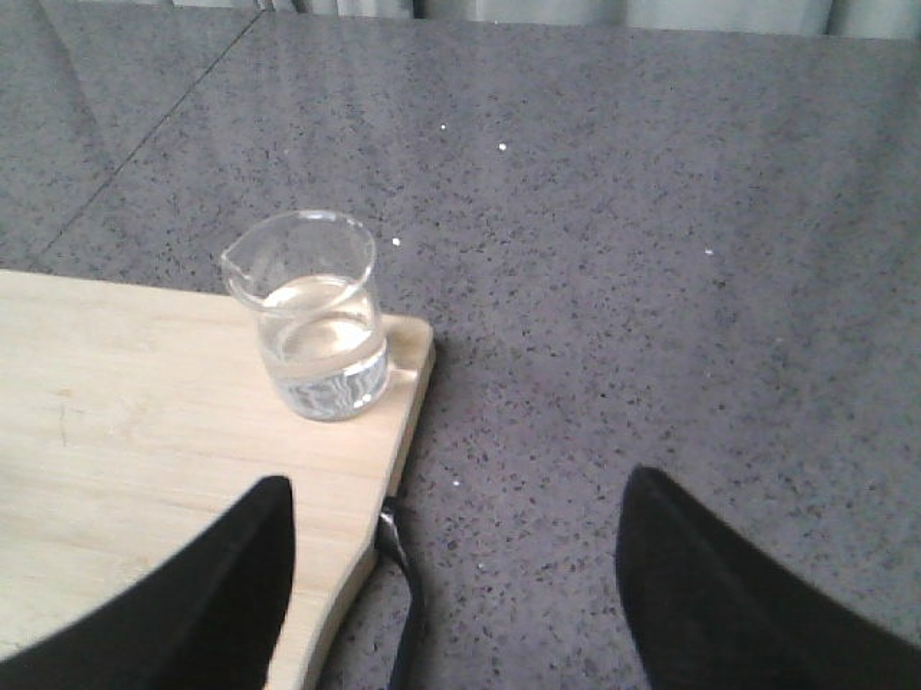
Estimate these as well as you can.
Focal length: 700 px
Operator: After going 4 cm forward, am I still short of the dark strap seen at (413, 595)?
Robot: Yes.
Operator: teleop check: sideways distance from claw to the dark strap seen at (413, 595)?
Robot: 16 mm left, more or less.
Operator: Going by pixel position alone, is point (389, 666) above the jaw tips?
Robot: No.
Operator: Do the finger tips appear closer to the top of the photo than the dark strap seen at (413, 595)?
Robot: Yes.
